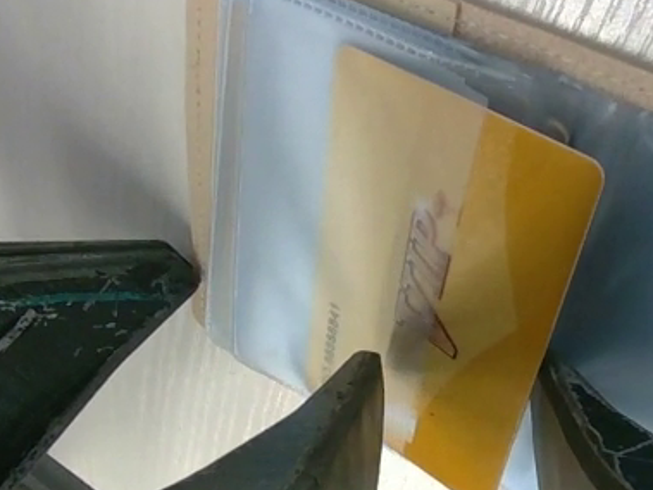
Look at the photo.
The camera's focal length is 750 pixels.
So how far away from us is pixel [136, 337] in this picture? Roughly 0.194 metres.
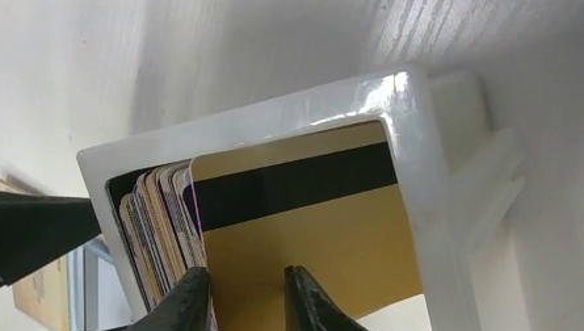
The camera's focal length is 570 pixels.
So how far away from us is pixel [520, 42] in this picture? Roughly 0.180 metres.
